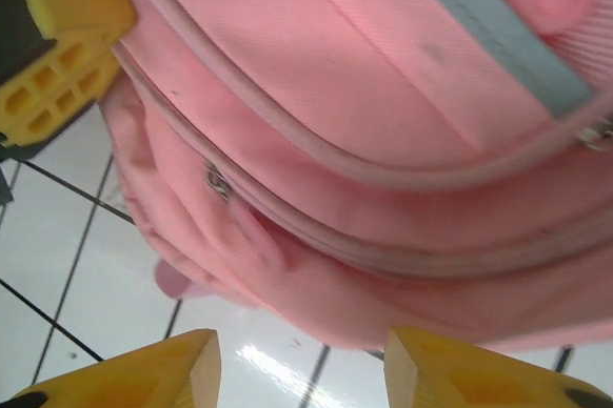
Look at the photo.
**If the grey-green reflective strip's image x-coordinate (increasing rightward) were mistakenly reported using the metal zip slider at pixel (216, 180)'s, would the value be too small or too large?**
Too small

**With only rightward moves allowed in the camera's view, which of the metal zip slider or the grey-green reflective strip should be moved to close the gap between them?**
The metal zip slider

